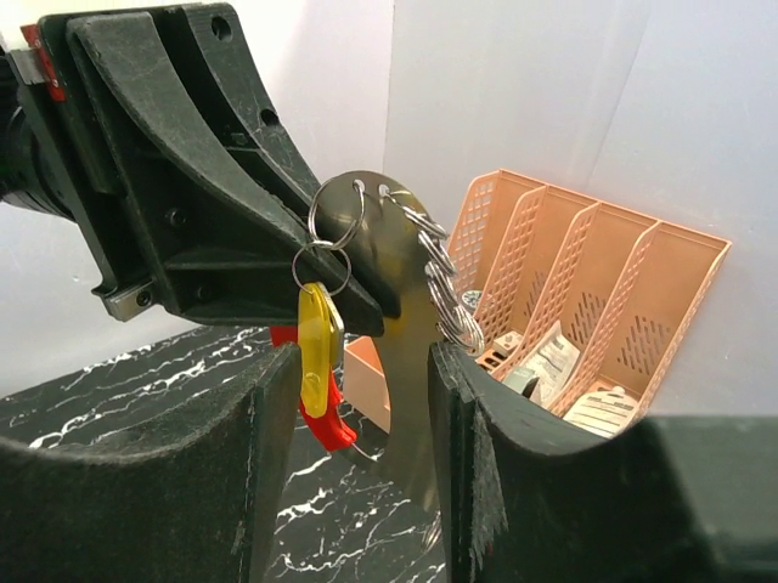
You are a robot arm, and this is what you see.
[request] State whether the small yellowish key seen at (x=320, y=324) appears left or right of the gripper.
[reply] Left
[request] please estimate depth for the small yellowish key seen at (x=320, y=324)
A rough figure will do.
[reply] 6 inches
